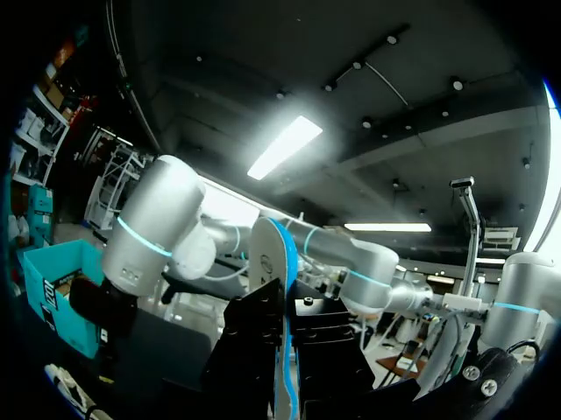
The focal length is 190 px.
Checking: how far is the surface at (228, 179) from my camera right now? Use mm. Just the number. 4481
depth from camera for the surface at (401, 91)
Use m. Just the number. 1.379
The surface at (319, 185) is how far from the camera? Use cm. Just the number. 395.2
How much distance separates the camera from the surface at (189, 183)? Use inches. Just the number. 7.9
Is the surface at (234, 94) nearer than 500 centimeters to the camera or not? yes
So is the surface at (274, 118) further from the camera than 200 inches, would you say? no
